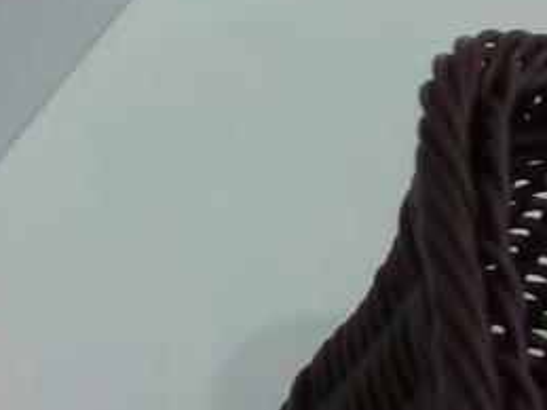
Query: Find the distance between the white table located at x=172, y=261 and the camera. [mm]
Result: 501 millimetres.
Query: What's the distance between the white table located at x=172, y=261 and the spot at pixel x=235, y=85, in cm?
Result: 9.1 centimetres.
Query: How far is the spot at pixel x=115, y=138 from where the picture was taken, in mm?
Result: 537 millimetres.
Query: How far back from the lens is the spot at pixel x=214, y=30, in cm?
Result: 56.8 centimetres.
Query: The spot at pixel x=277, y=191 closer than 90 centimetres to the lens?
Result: Yes.
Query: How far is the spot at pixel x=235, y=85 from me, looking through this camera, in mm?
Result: 550 millimetres.
